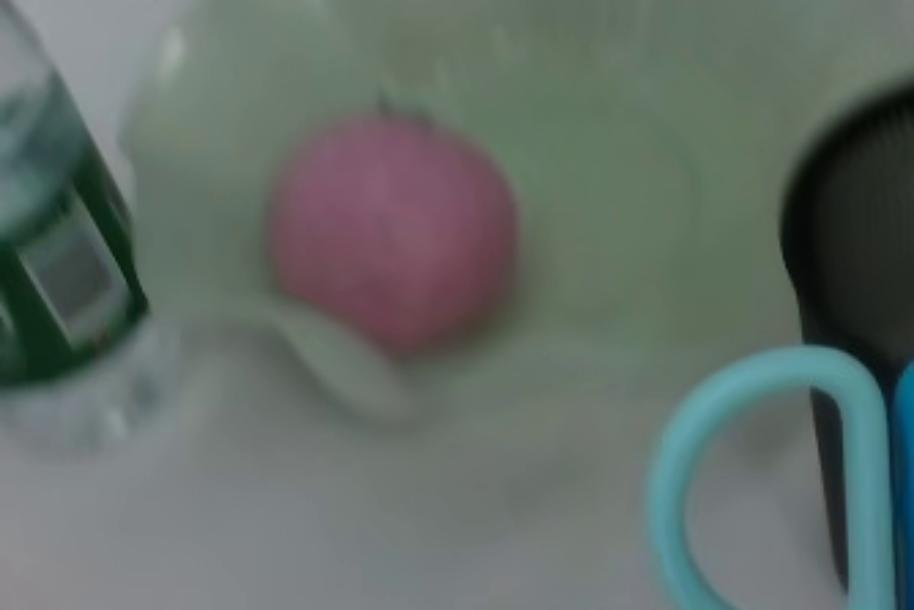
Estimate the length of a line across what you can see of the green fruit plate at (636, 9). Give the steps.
Physical size ≈ 19.9 cm
Edges: (133, 156), (871, 83)
Size in the image = √((871 - 133)² + (156 - 83)²) = 742 px
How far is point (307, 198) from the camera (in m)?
0.42
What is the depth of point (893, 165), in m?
0.34
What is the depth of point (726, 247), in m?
0.45
